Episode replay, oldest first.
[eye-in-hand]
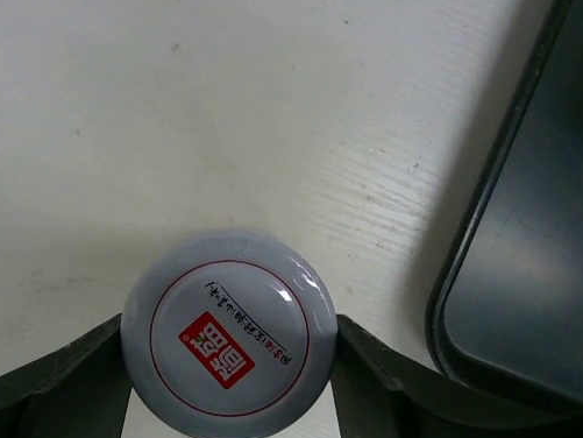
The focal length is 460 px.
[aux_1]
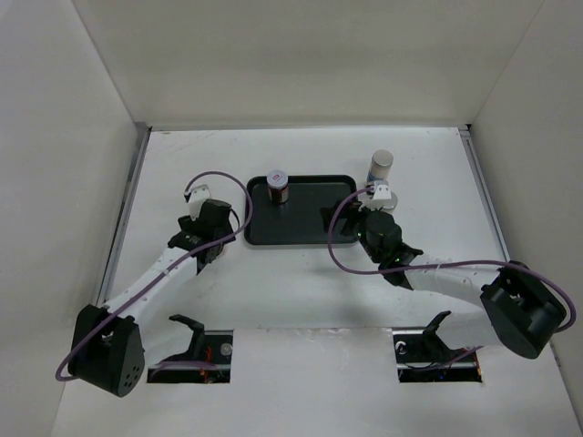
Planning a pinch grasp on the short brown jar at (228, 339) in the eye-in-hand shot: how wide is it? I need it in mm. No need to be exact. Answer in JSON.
{"value_mm": 59}
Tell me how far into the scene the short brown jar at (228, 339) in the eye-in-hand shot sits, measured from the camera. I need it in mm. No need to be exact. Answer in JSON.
{"value_mm": 123}
